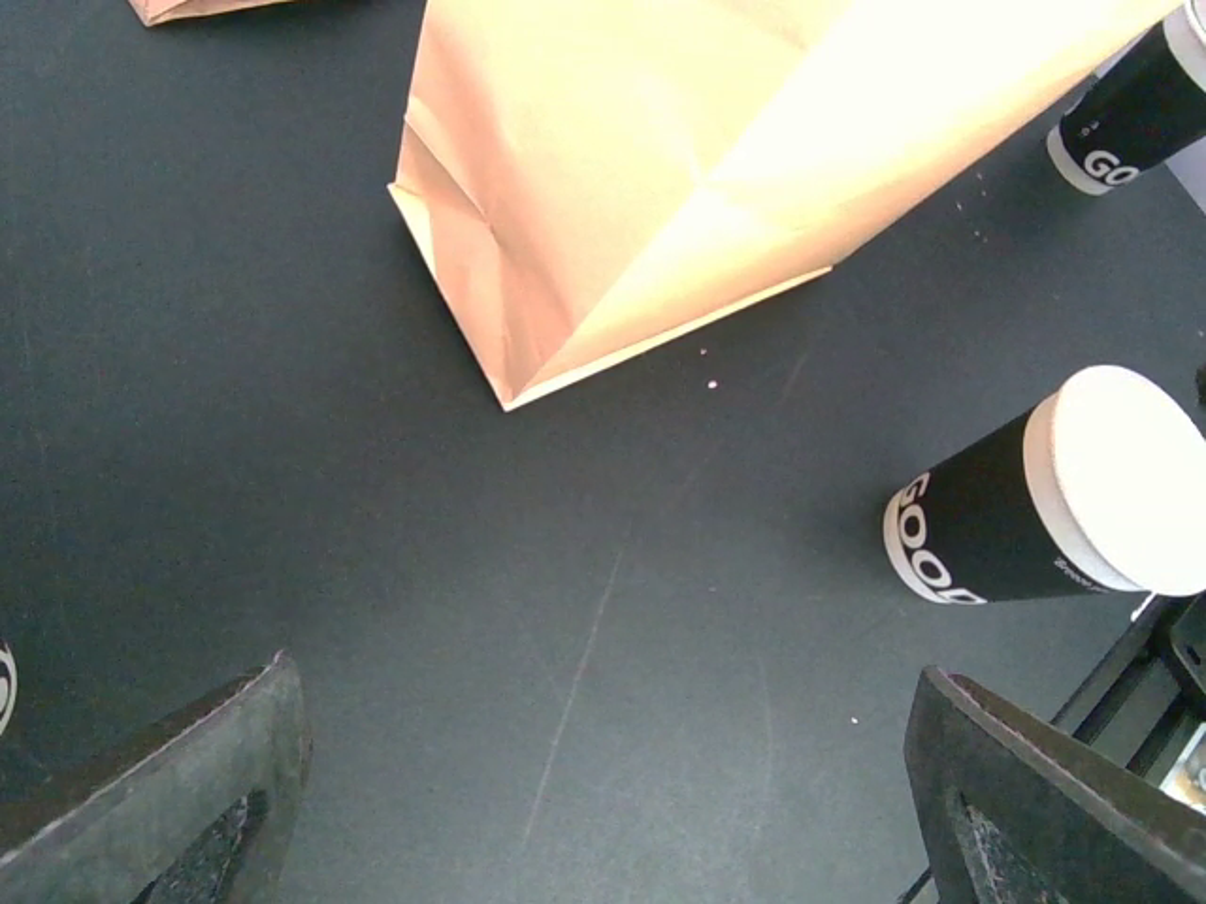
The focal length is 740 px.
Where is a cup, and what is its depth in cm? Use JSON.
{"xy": [1078, 498], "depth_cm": 25.4}
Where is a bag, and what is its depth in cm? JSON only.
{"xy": [626, 170], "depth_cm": 18.5}
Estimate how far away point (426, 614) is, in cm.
27.2
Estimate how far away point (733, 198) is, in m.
0.184
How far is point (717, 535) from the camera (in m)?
0.325
